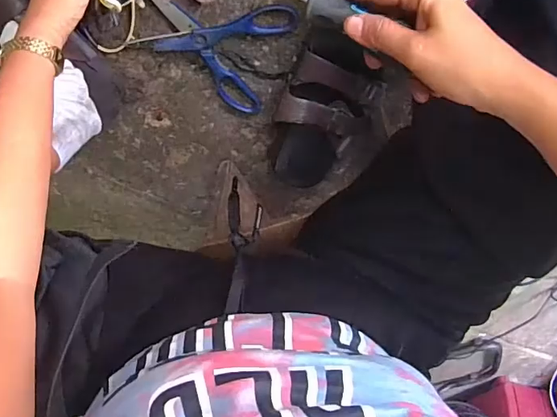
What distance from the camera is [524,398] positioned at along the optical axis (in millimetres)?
1180

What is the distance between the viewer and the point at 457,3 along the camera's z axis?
27.6 cm

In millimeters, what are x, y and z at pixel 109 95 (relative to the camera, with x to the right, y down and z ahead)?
(-199, -133, 554)

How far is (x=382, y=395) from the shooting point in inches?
9.93

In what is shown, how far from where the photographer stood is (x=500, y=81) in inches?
10.52

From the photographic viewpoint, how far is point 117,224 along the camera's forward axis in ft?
2.604

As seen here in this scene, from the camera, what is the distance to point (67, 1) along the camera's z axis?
0.362 meters

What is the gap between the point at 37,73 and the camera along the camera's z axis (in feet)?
1.143

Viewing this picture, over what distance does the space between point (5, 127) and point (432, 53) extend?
29.9 cm

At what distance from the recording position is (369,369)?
0.866ft

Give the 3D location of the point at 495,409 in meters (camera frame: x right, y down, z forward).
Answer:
(0.586, 0.536, 1.133)

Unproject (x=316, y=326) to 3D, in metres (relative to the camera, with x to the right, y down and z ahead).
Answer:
(0.031, 0.087, 0.362)

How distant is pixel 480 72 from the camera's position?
0.882 feet
